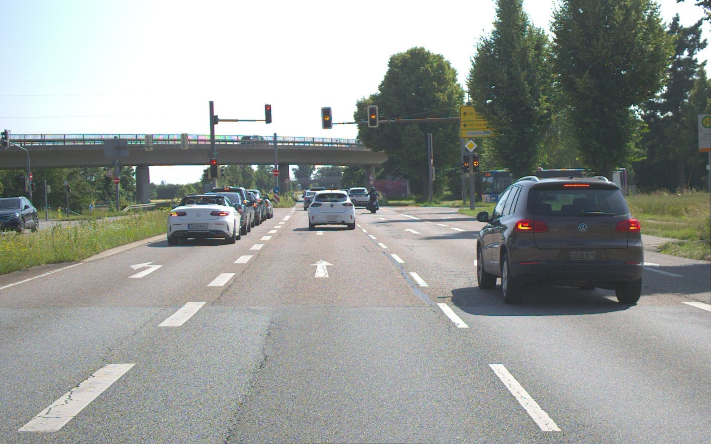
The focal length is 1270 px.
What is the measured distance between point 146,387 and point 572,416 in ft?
10.9

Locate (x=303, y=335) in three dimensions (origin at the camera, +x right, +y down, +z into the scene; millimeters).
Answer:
(-521, 1241, 13398)

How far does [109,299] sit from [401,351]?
6886mm

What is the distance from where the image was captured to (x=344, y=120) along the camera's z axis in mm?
79030

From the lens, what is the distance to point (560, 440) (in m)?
7.80

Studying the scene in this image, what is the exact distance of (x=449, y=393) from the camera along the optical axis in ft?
31.2

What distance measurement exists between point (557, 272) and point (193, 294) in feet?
18.6

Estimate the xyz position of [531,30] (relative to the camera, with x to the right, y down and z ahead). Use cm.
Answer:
(922, -962, 6566)

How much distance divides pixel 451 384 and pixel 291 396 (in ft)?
4.47

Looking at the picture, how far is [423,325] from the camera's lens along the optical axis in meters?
14.4

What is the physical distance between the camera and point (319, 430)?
8114mm

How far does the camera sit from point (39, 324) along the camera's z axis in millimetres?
14396

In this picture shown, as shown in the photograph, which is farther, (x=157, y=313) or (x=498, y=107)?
(x=498, y=107)

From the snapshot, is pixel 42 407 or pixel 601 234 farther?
pixel 601 234

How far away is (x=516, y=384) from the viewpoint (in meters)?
10.0

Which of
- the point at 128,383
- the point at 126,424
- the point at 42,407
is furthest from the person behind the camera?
the point at 128,383

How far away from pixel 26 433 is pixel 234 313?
7.73 meters

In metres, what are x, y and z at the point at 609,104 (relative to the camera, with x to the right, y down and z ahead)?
(9.45, -4.14, 46.82)

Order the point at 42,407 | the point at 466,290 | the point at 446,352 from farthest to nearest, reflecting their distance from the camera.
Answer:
the point at 466,290, the point at 446,352, the point at 42,407

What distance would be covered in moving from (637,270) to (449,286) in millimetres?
5236

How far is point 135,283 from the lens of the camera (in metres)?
20.8

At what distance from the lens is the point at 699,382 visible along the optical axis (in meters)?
10.2
